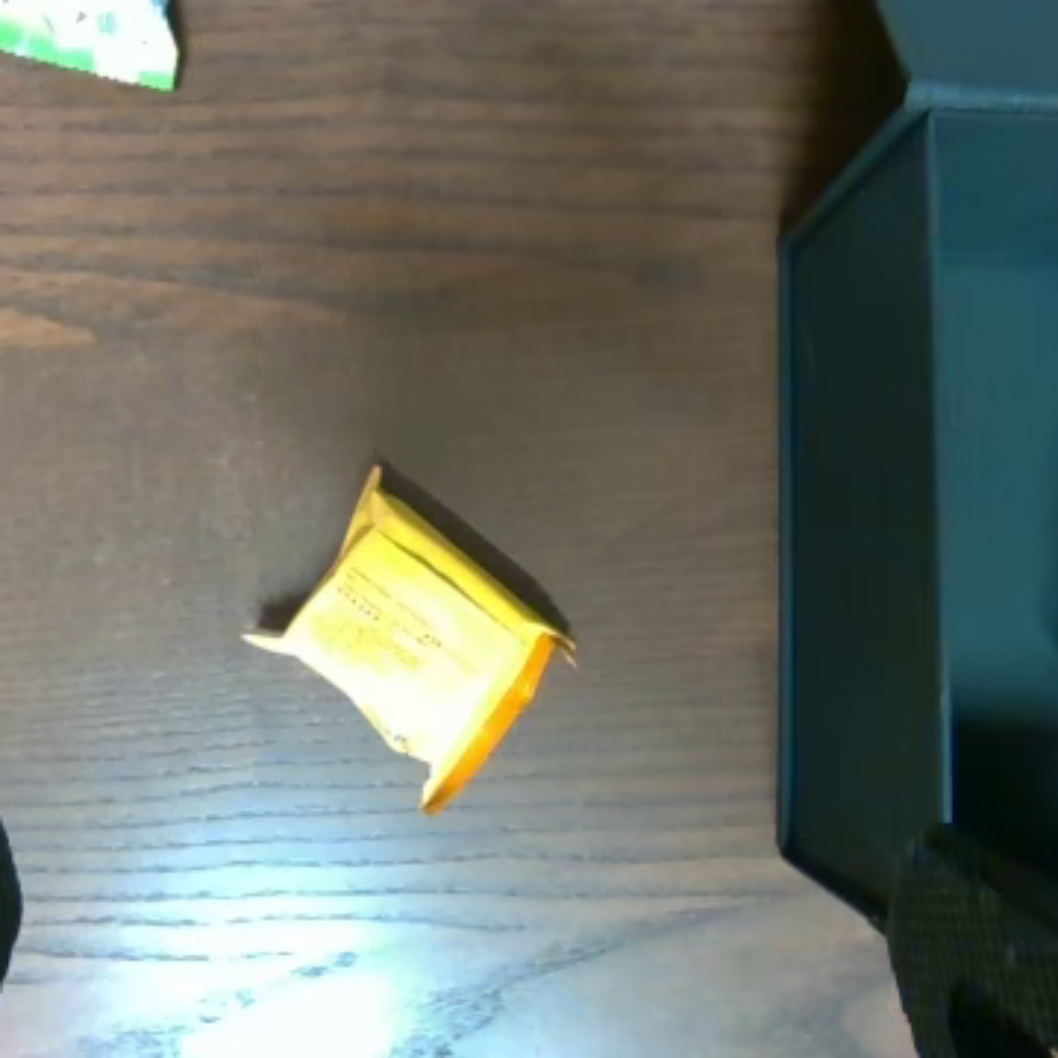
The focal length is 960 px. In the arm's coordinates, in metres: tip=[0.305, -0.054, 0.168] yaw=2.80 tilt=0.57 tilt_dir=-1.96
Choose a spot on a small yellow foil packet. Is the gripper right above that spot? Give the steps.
Small yellow foil packet: at (412, 630)
Spot straight below the gripper: (422, 728)
Error right in the picture ≈ -0.003 m
Error up in the picture ≈ 0.026 m
Picture right, in the arm's axes = (cos(yaw), sin(yaw)) = (cos(2.80), sin(2.80)) = (-0.942, 0.335)
Picture up, in the arm's axes = (-sin(yaw), cos(yaw)) = (-0.335, -0.942)
Move = error right * picture right + error up * picture up = -0.003 * (-0.942, 0.335) + 0.026 * (-0.335, -0.942) = (-0.006, -0.025) m
Target = tip + move = (0.305, -0.054) + (-0.006, -0.025) = (0.299, -0.079) m
Distance to move = sqrt((-0.006)^2 + (-0.025)^2) = 0.026 m
Lined up (within 0.02 m)? 0.026 >= 0.02, so no
